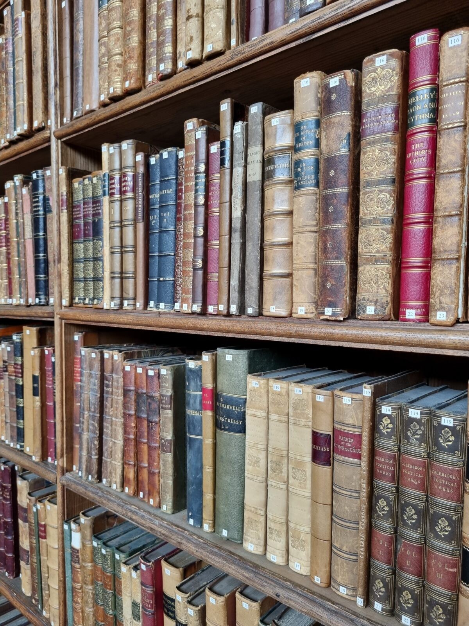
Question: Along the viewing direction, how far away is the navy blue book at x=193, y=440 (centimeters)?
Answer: Approx. 66.0 centimeters.

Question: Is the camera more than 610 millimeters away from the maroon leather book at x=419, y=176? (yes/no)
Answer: No.

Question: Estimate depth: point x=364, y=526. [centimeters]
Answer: Approx. 52.6 centimeters.

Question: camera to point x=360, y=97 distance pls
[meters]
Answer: Approx. 0.524 meters.

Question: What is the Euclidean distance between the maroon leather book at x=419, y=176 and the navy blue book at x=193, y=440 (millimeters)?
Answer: Approx. 352 millimeters.

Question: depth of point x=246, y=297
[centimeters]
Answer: Approx. 59.7 centimeters.

